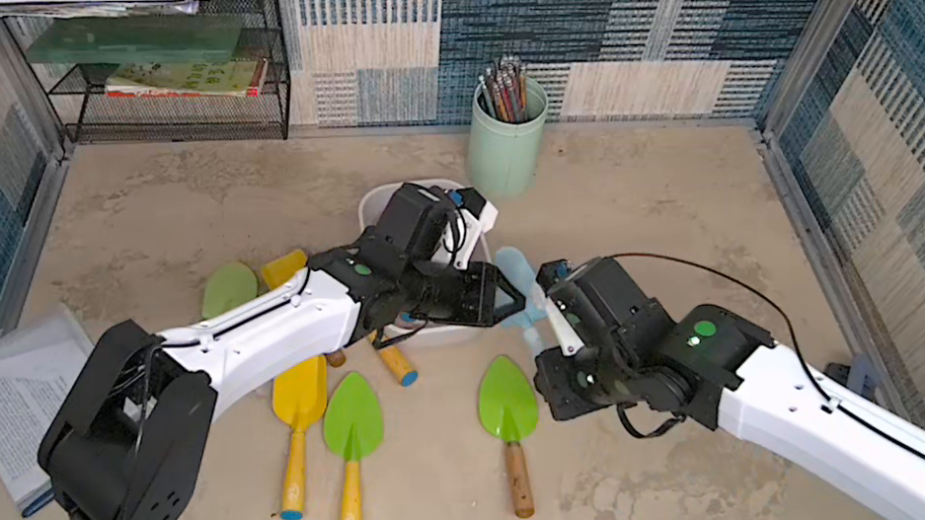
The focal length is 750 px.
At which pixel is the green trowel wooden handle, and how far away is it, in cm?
(506, 406), 92.4 cm
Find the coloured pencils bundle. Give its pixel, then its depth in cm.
(503, 83), 104.7 cm
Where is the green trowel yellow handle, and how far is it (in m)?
(353, 422), 0.918 m
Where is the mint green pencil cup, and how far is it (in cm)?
(502, 152), 108.0 cm
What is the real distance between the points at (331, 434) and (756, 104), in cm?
88.6
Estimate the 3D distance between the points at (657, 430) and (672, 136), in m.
0.722
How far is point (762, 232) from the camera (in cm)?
110.8
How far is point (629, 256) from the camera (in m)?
0.738
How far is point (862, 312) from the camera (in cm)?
105.9
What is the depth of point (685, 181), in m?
1.160
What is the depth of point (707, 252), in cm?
108.2
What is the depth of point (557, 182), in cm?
115.8
